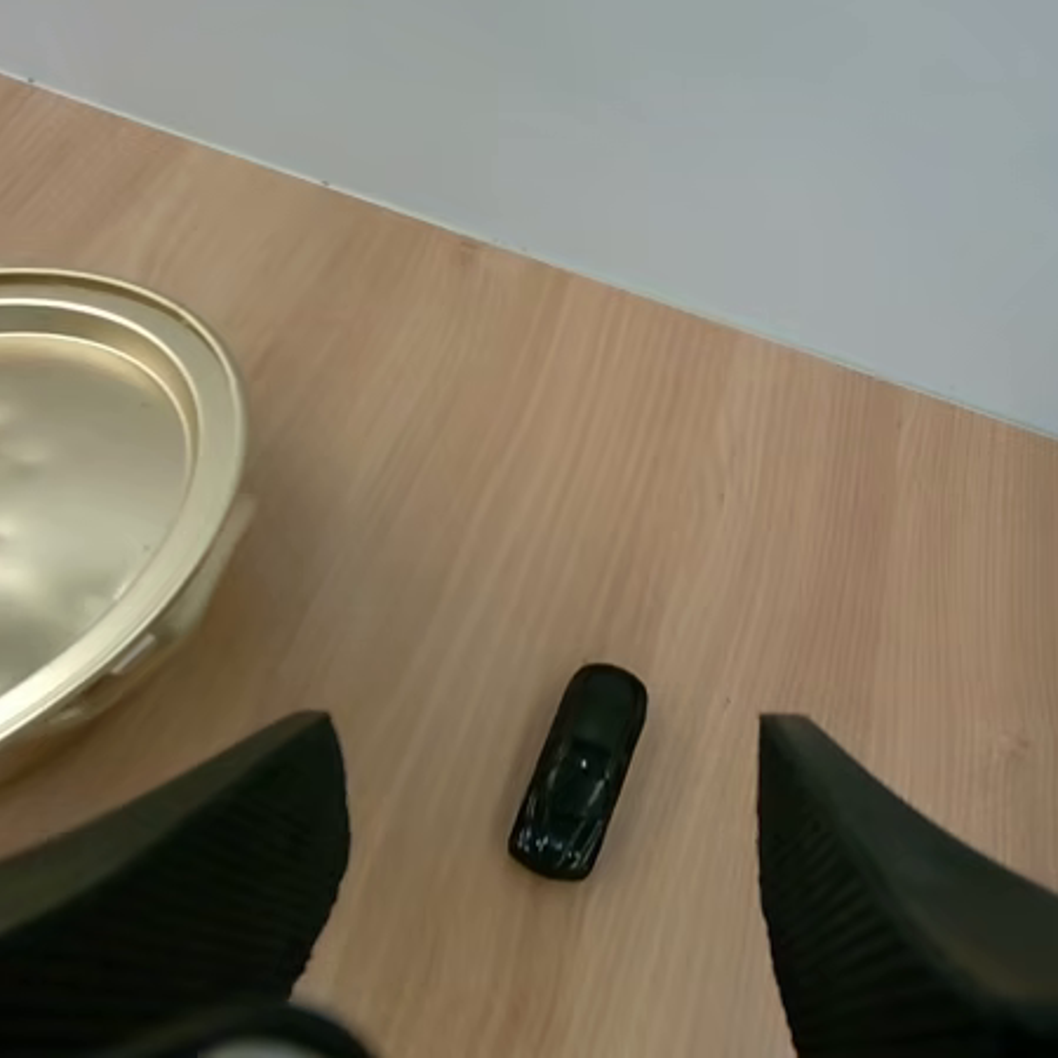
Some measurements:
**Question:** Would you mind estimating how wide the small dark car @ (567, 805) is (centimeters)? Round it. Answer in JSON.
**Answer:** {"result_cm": 3}

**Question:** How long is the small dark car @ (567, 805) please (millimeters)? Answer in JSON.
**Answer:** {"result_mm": 66}

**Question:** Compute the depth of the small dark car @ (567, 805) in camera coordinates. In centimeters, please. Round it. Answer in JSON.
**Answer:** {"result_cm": 27}

